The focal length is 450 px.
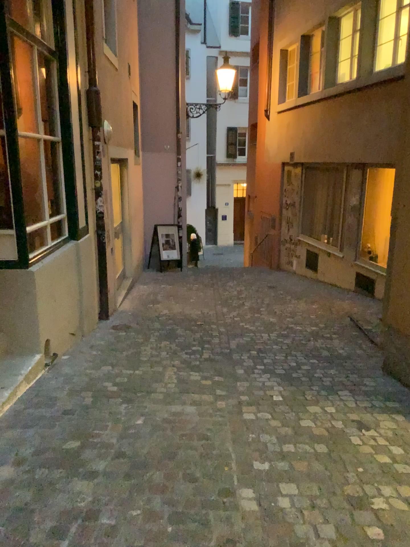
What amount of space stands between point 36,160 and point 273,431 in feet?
9.06

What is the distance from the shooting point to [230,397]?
11.0 ft

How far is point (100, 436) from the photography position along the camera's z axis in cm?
269

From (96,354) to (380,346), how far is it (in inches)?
111

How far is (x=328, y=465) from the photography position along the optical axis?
248 cm

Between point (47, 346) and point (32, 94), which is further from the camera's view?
point (47, 346)

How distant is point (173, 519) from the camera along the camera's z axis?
199cm

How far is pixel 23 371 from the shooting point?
344 centimetres

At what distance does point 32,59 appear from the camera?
144 inches

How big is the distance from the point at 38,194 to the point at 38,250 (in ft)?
1.53

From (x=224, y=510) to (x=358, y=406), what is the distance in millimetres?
1536

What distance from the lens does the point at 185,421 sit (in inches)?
116

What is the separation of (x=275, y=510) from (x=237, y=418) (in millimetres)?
929

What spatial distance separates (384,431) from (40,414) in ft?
7.18

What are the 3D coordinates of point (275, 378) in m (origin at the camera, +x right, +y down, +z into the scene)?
(0.59, 0.92, 3.76)

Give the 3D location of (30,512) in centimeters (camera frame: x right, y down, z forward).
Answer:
(-76, 107, 199)

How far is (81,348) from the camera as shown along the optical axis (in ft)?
14.4

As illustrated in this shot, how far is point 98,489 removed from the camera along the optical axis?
2.18 meters

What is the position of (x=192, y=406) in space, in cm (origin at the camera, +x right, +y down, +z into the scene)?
(-8, 97, 319)
